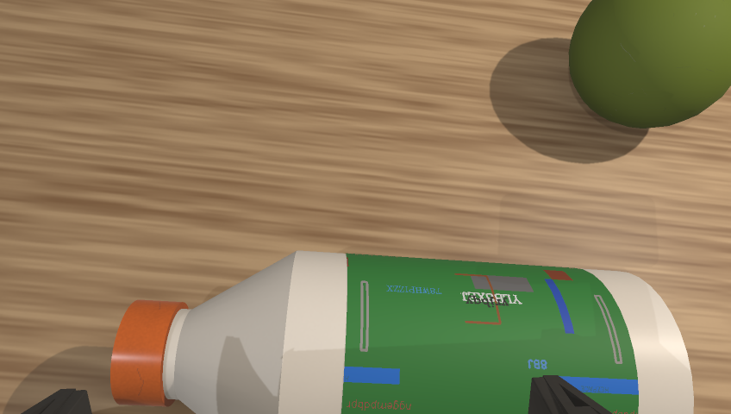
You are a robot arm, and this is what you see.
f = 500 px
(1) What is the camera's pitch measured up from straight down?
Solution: around 23°
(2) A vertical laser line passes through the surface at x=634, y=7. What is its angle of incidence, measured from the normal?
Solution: around 49°
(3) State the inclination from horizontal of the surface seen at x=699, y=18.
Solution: around 23°
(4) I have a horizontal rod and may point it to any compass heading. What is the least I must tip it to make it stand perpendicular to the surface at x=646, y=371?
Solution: around 88°
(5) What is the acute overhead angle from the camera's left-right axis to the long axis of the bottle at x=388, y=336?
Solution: around 2°
